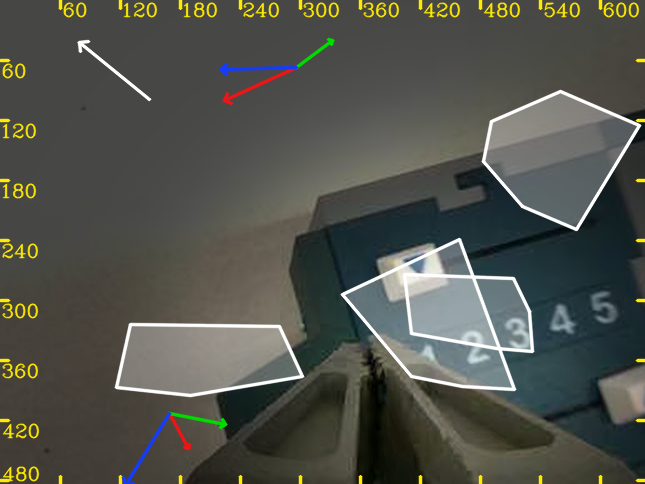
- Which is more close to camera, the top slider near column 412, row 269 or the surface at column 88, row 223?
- the top slider near column 412, row 269
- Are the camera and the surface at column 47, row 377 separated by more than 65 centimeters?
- no
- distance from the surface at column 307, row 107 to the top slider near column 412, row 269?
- 12.9 centimeters
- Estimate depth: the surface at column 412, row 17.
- 34.0 centimeters
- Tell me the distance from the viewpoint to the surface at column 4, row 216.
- 31.1 centimeters
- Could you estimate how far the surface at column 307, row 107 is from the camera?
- 32.9 centimeters
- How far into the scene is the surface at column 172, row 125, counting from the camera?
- 32.3 centimeters
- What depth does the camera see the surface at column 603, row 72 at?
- 34.1 centimeters
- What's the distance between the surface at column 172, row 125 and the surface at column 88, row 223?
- 5.6 centimeters
